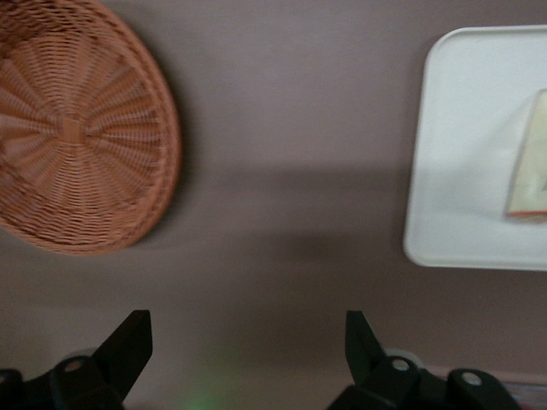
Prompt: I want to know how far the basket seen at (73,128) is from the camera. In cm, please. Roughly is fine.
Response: 40 cm

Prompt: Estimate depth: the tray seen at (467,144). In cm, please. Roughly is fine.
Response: 37 cm

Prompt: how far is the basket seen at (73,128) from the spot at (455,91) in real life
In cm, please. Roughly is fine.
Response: 44 cm

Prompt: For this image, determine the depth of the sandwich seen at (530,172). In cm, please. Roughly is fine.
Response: 37 cm

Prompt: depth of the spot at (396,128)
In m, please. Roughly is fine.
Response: 0.37 m

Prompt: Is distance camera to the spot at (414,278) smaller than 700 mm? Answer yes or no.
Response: Yes

